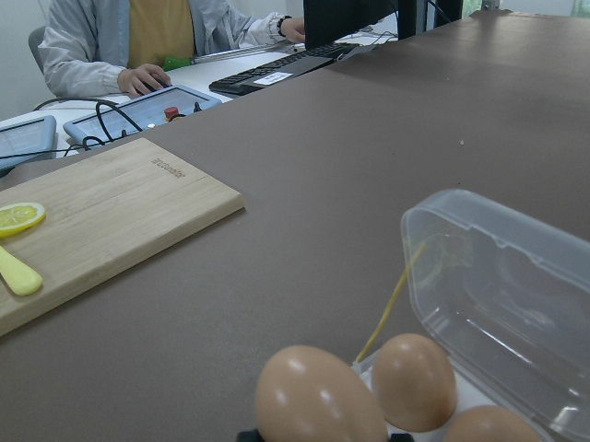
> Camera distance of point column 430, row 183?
45 centimetres
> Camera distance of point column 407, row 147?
52 centimetres
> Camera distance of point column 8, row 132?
96 centimetres
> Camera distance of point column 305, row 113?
65 centimetres
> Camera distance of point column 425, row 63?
79 centimetres
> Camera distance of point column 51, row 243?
40 centimetres
